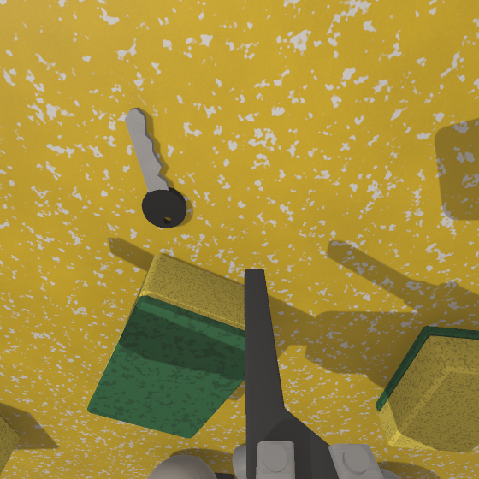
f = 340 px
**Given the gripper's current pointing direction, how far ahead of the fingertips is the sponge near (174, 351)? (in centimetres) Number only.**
1.3

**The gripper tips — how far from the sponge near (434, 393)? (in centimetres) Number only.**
18.6

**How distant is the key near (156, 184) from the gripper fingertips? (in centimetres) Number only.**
5.2

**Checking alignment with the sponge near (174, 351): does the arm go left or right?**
right

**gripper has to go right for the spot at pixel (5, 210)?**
no

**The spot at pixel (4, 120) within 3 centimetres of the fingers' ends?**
no

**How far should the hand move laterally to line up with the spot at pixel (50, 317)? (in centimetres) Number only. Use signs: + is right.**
-6.3

